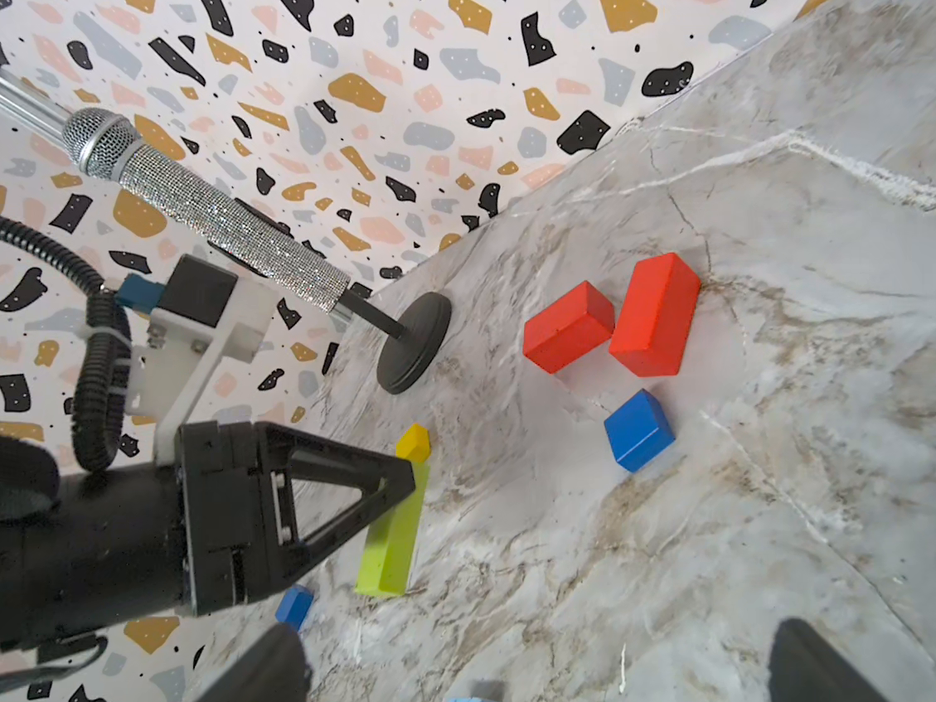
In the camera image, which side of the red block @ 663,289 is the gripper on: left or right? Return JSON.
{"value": "left"}
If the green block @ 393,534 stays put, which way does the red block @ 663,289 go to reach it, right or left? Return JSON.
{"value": "left"}
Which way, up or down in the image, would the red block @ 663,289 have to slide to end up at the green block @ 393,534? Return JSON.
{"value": "down"}
